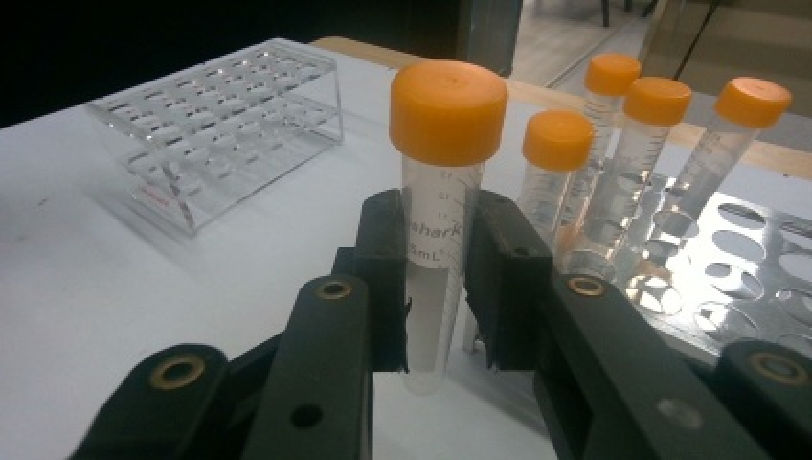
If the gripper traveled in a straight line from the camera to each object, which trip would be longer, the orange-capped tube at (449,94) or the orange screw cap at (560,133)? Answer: The orange screw cap
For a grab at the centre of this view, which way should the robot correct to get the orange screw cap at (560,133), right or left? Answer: Right
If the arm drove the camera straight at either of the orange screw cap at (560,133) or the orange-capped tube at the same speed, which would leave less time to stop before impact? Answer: The orange-capped tube
